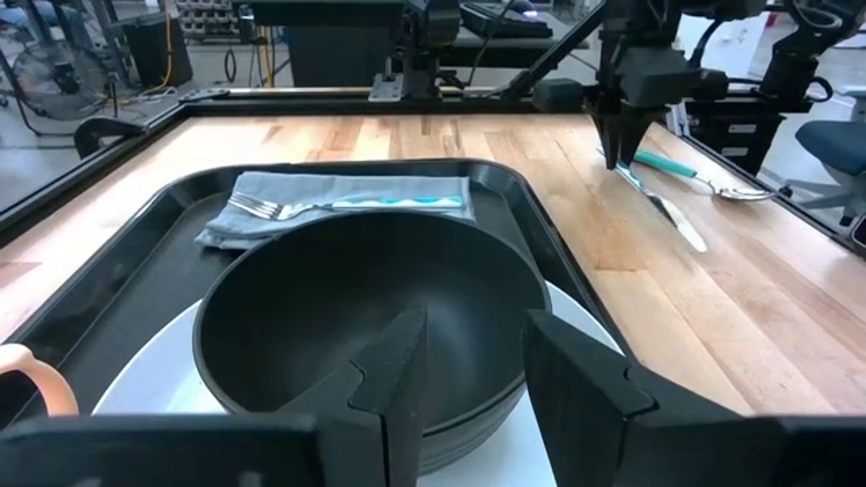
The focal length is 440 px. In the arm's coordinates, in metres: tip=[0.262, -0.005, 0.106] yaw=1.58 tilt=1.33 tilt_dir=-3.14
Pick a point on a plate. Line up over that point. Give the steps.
Plate: at (157, 386)
Where the gripper would land: below the picture
Error right in the picture: about -0.151 m
Error up in the picture: about 0.063 m
Picture right, in the arm's axes = (cos(yaw), sin(yaw)) = (cos(1.58), sin(1.58)) = (-0.009, 1.000)
Picture up, in the arm's axes = (-sin(yaw), cos(yaw)) = (-1.000, -0.009)
Move = error right * picture right + error up * picture up = -0.151 * (-0.009, 1.000) + 0.063 * (-1.000, -0.009) = (-0.062, -0.152) m
Target = tip + move = (0.262, -0.005) + (-0.062, -0.152) = (0.200, -0.157) m
Length of the move = sqrt((-0.062)^2 + (-0.152)^2) = 0.164 m
Lined up before moving (within 0.02 m)? 0.164 >= 0.02, so no
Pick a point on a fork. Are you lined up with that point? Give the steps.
Fork: at (275, 211)
Where the gripper would land: below the picture
Error right in the picture: about -0.152 m
Error up in the picture: about 0.259 m
Picture right, in the arm's axes = (cos(yaw), sin(yaw)) = (cos(1.58), sin(1.58)) = (-0.009, 1.000)
Picture up, in the arm's axes = (-sin(yaw), cos(yaw)) = (-1.000, -0.009)
Move = error right * picture right + error up * picture up = -0.152 * (-0.009, 1.000) + 0.259 * (-1.000, -0.009) = (-0.258, -0.154) m
Target = tip + move = (0.262, -0.005) + (-0.258, -0.154) = (0.004, -0.159) m
Length of the move = sqrt((-0.258)^2 + (-0.154)^2) = 0.300 m
Lined up (within 0.02 m)? 0.300 >= 0.02, so no
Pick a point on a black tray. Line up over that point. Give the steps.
Black tray: at (149, 275)
Where the gripper would land: below the picture
Error right in the picture: about -0.240 m
Error up in the picture: about 0.198 m
Picture right, in the arm's axes = (cos(yaw), sin(yaw)) = (cos(1.58), sin(1.58)) = (-0.009, 1.000)
Picture up, in the arm's axes = (-sin(yaw), cos(yaw)) = (-1.000, -0.009)
Move = error right * picture right + error up * picture up = -0.240 * (-0.009, 1.000) + 0.198 * (-1.000, -0.009) = (-0.196, -0.242) m
Target = tip + move = (0.262, -0.005) + (-0.196, -0.242) = (0.066, -0.247) m
Length of the move = sqrt((-0.196)^2 + (-0.242)^2) = 0.311 m
Lined up before moving (within 0.02 m)? 0.311 >= 0.02, so no
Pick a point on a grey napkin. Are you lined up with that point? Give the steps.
Grey napkin: at (236, 230)
Where the gripper would land: below the picture
Error right in the picture: about -0.175 m
Error up in the picture: about 0.228 m
Picture right, in the arm's axes = (cos(yaw), sin(yaw)) = (cos(1.58), sin(1.58)) = (-0.009, 1.000)
Picture up, in the arm's axes = (-sin(yaw), cos(yaw)) = (-1.000, -0.009)
Move = error right * picture right + error up * picture up = -0.175 * (-0.009, 1.000) + 0.228 * (-1.000, -0.009) = (-0.226, -0.177) m
Target = tip + move = (0.262, -0.005) + (-0.226, -0.177) = (0.036, -0.182) m
Length of the move = sqrt((-0.226)^2 + (-0.177)^2) = 0.287 m
Lined up (within 0.02 m)? 0.287 >= 0.02, so no
